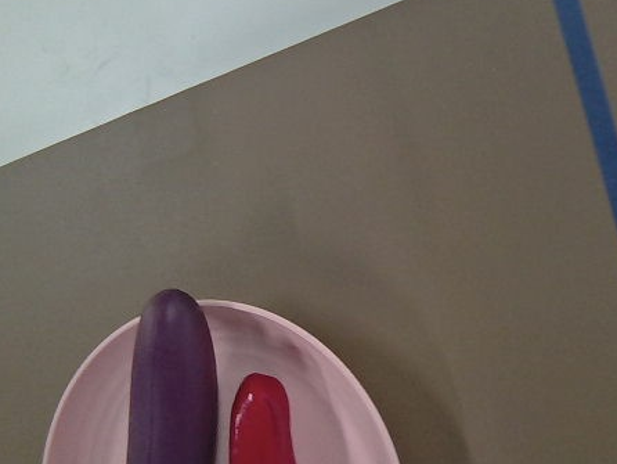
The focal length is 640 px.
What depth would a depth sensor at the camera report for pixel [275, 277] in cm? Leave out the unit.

32.2

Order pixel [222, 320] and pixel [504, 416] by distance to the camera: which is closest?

pixel [504, 416]

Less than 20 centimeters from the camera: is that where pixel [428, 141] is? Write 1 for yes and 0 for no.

0

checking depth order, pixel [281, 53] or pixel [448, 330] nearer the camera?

pixel [448, 330]

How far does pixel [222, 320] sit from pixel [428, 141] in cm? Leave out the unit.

13.0

